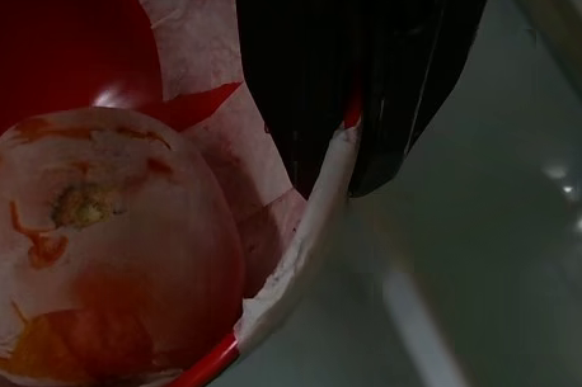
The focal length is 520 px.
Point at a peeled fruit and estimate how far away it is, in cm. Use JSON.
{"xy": [90, 258], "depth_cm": 9.8}
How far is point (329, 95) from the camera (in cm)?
7.0
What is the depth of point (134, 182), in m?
0.106
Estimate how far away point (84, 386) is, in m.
0.102
